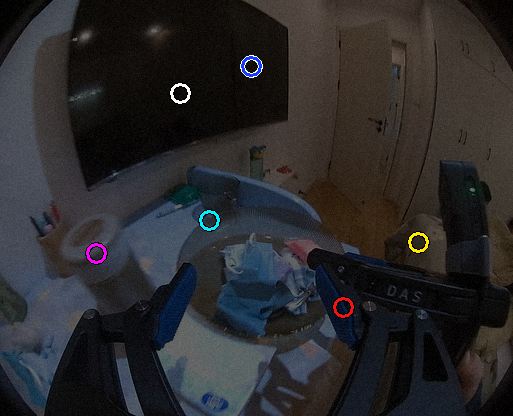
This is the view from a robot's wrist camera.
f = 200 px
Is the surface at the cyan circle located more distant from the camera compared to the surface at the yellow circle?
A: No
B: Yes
A: No

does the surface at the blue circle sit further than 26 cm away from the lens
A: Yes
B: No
A: Yes

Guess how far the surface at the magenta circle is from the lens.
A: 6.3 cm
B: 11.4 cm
B: 11.4 cm

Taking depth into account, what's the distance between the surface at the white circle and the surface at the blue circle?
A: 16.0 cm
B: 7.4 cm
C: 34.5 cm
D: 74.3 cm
C: 34.5 cm

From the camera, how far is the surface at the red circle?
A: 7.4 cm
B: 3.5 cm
A: 7.4 cm

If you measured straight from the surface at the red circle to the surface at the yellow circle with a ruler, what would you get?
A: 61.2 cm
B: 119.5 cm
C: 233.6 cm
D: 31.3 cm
B: 119.5 cm

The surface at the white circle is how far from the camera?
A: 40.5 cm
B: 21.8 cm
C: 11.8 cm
A: 40.5 cm

